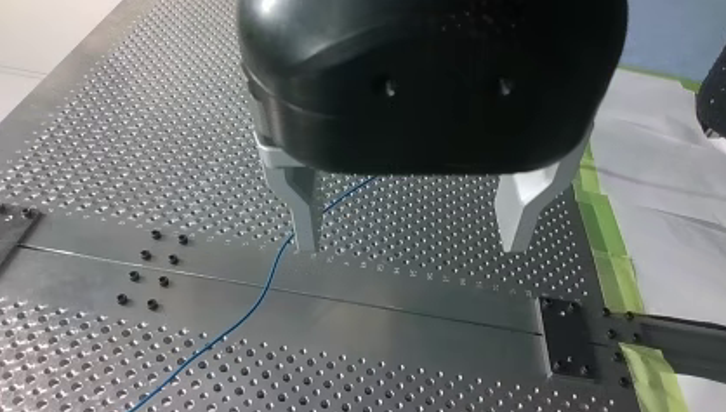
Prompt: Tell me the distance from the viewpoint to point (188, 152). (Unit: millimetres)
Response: About 710 mm

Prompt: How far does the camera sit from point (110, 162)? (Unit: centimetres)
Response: About 67.4 cm

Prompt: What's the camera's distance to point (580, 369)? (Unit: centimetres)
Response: About 55.3 cm

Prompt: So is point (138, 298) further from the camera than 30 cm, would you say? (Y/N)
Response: Y

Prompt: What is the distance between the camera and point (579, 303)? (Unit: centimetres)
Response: About 62.0 cm

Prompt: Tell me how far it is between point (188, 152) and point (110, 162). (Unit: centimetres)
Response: About 9.5 cm

